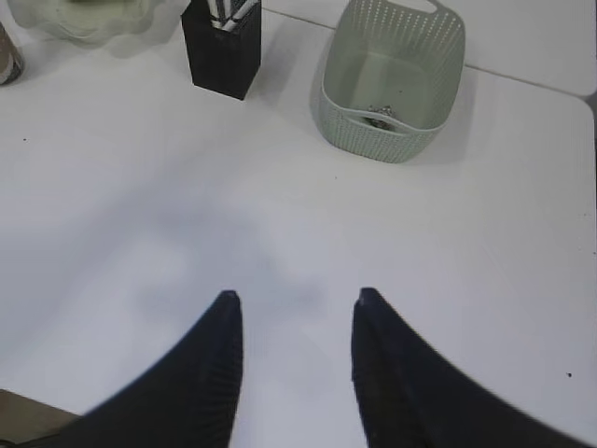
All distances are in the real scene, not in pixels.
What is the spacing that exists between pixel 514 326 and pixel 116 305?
41.8 cm

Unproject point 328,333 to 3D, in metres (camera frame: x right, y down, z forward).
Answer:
(0.029, 0.131, 0.474)

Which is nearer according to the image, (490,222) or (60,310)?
(60,310)

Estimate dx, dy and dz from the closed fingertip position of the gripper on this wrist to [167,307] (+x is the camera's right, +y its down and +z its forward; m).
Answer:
(-0.136, 0.079, 0.353)

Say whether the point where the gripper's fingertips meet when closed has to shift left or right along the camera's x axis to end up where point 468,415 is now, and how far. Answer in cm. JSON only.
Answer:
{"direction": "right", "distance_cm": 2.5}

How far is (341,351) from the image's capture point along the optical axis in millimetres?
467

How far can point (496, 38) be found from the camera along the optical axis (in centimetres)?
68.7

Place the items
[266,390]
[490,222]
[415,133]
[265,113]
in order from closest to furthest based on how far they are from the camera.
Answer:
[266,390] < [415,133] < [490,222] < [265,113]

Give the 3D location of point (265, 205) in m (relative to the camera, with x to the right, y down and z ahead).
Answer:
(-0.041, -0.001, 0.535)

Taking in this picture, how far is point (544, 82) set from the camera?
25.72 inches

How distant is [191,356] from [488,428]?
5.1 cm

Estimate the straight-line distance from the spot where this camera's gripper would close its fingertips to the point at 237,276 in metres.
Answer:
0.382

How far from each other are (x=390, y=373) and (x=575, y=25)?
0.809 m

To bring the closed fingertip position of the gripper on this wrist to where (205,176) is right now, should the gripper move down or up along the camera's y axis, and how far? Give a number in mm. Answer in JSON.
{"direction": "up", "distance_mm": 61}

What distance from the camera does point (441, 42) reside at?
1.991ft

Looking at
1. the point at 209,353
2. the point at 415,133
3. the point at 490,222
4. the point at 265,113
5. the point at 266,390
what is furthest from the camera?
the point at 265,113

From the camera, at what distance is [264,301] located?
484 mm

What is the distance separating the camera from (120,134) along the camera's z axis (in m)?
0.564

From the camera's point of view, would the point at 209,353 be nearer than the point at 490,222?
Yes

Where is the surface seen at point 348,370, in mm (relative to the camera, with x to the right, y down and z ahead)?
(48, 163, 459)

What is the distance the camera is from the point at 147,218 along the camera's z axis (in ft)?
1.695

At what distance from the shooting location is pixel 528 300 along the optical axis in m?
0.505

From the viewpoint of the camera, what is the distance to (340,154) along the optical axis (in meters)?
0.575

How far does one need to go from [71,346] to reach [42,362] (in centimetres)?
2.8

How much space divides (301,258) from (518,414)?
1.456 ft

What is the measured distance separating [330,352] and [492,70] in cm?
46.2
